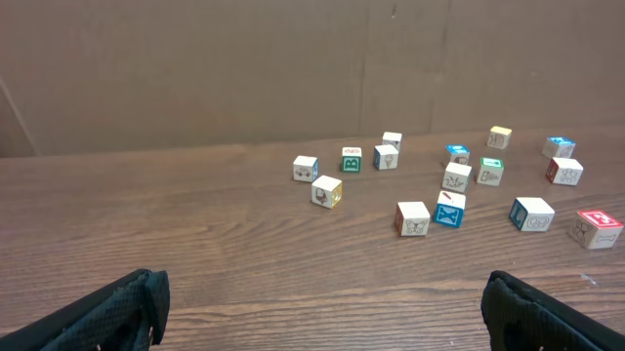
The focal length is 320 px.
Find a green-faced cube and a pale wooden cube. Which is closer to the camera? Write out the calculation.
Green-faced cube: at (353, 152), depth ≈ 49.7 cm
Pale wooden cube: at (596, 229), depth ≈ 33.3 cm
Compare the depths: 33.3 < 49.7
Closer to the camera: pale wooden cube
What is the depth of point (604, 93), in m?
0.642
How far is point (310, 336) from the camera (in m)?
0.262
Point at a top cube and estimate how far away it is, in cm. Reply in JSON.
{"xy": [559, 147], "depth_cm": 51.6}
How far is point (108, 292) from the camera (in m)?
0.079
